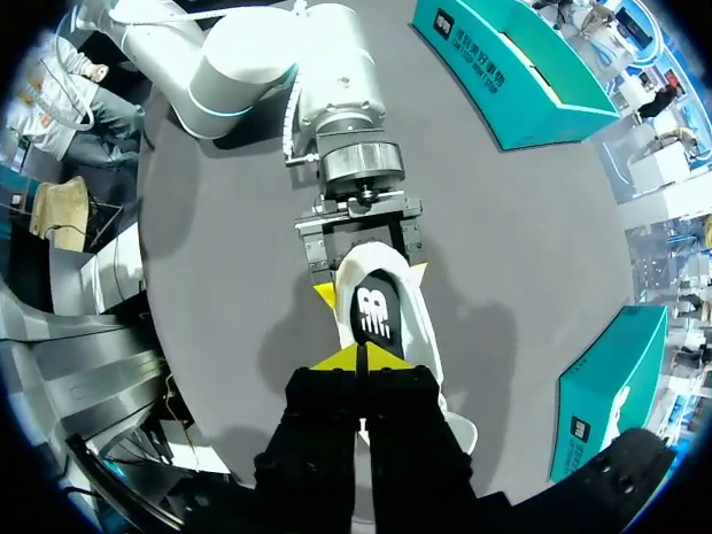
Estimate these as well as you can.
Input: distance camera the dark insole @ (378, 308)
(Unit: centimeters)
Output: Its depth is about 25.1cm.
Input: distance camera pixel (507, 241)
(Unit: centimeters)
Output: Its depth is about 29.9cm.
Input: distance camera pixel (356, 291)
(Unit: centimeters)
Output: Its depth is about 24.7cm.
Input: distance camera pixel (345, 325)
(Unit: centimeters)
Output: Its depth is about 20.8cm.
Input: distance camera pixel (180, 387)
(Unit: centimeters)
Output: Its depth is about 27.9cm.
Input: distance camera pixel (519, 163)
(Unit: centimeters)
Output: Its depth is about 30.6cm.
